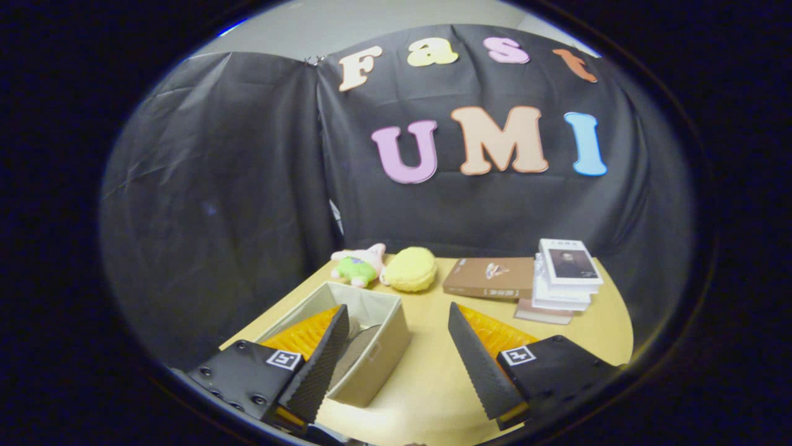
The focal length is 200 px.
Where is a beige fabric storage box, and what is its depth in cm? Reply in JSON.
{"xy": [377, 352], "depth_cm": 28.5}
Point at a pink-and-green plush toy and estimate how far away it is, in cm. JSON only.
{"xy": [359, 264], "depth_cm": 65.9}
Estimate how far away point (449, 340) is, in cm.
42.4
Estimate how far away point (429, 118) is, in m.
0.753
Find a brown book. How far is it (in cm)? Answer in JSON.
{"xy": [489, 277], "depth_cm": 55.2}
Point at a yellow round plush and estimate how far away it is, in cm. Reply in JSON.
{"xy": [409, 269], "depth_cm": 60.6}
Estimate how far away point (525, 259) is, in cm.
57.8
